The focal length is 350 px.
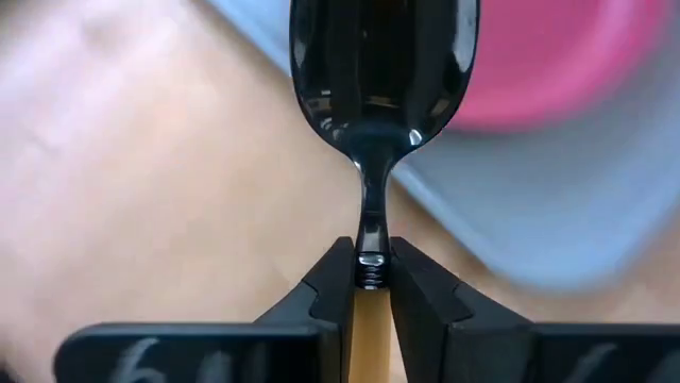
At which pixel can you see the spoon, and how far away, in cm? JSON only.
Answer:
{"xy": [381, 75], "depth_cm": 10.0}

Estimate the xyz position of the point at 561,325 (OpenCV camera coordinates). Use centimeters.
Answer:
(2.3, 1.4, 3.6)

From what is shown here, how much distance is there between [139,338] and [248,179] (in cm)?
21.2

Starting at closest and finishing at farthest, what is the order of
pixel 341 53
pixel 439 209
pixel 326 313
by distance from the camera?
pixel 326 313 → pixel 341 53 → pixel 439 209

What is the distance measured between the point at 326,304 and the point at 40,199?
27.0 cm

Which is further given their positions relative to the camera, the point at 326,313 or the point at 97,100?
the point at 97,100

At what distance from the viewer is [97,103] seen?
0.246m

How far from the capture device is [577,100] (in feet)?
0.743

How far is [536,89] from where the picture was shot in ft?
0.750

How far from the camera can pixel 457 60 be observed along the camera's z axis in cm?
10.0

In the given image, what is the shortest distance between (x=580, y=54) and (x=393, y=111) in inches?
8.45

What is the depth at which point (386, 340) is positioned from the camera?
0.096m

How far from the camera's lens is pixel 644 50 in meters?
0.248

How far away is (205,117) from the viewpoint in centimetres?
24.6

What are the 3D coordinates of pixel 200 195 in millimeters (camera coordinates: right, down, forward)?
(-99, 0, 238)

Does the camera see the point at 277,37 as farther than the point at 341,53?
Yes

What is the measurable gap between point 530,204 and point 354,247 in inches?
7.39

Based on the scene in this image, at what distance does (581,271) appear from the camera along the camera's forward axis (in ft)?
0.721
